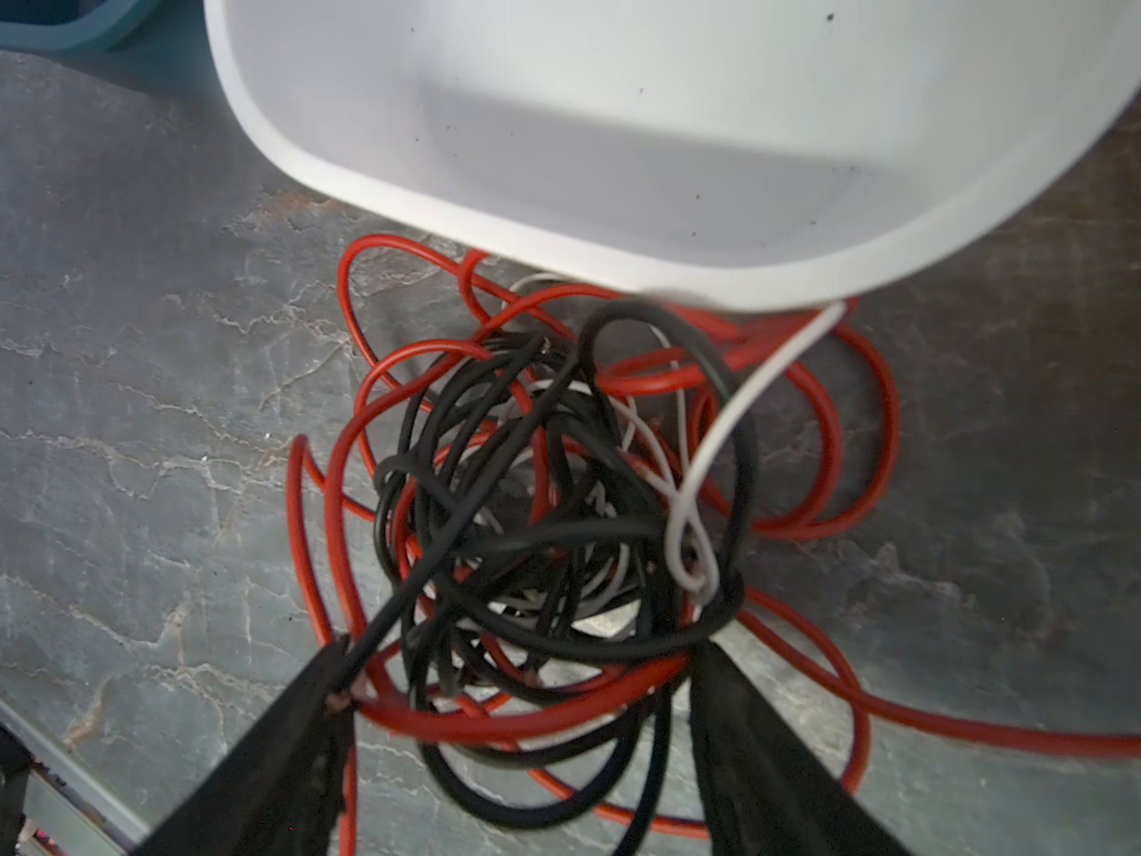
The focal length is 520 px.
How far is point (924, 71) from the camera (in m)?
0.118
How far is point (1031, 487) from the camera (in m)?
0.116
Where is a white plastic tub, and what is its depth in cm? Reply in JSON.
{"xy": [736, 116], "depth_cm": 13.5}
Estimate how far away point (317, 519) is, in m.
0.187
